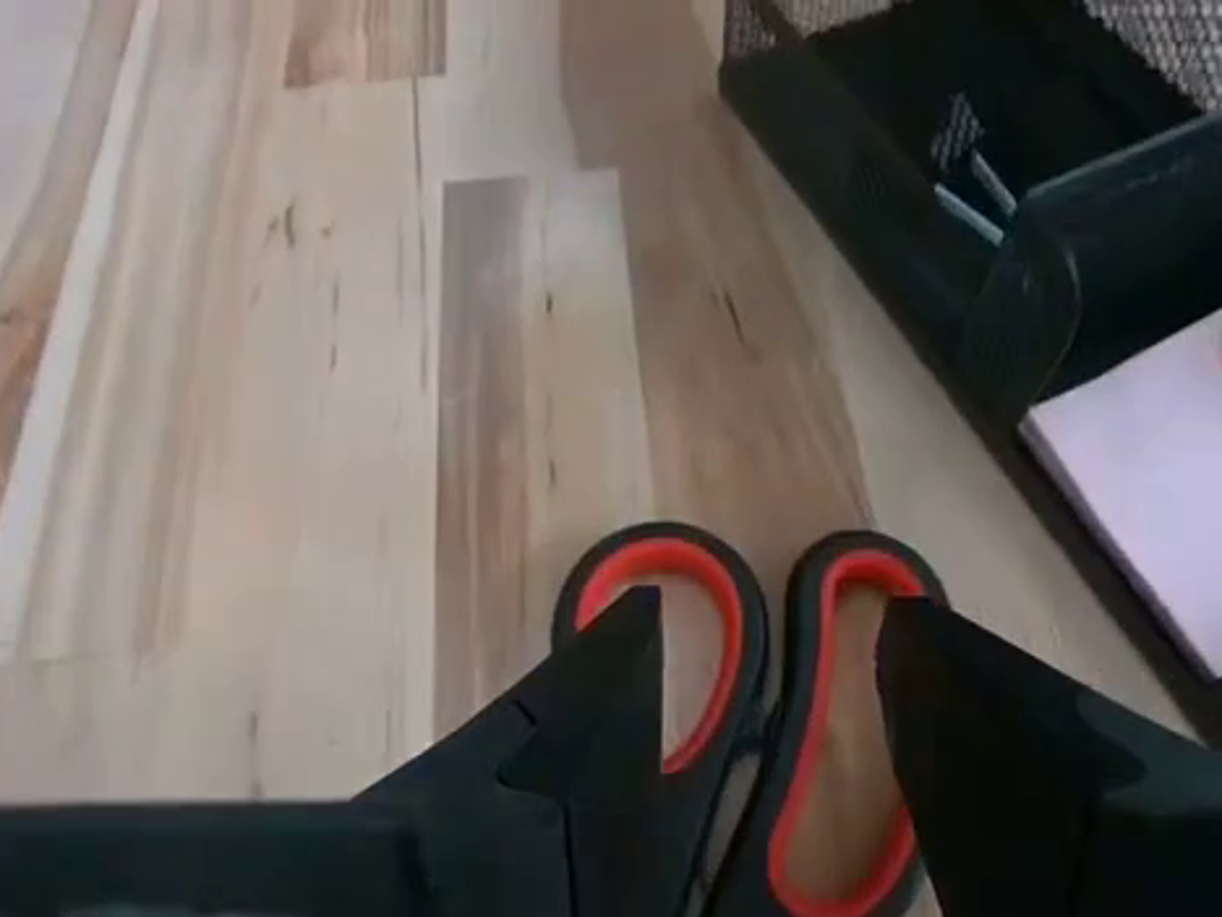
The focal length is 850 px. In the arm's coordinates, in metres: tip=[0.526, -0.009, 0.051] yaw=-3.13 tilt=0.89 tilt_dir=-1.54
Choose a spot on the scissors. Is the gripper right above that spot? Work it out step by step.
Scissors: pixel (748, 685)
Where the gripper would land: (768, 700)
Error right in the image ≈ -0.003 m
Error up in the image ≈ 0.002 m
Image right, in the arm's axes = (cos(yaw), sin(yaw)) = (cos(-3.13), sin(-3.13)) = (-1.000, -0.012)
Image up, in the arm's axes = (-sin(yaw), cos(yaw)) = (0.012, -1.000)
Move = error right · image right + error up · image up = -0.003 · (-1.000, -0.012) + 0.002 · (0.012, -1.000) = (0.003, -0.002) m
New position = tip + move = (0.526, -0.009) + (0.003, -0.002) = (0.529, -0.011) m
Length of the move = √(0.003² + (-0.002)²) = 0.004 m
Lined up (within 0.02 m)? 0.004 < 0.02, so yes
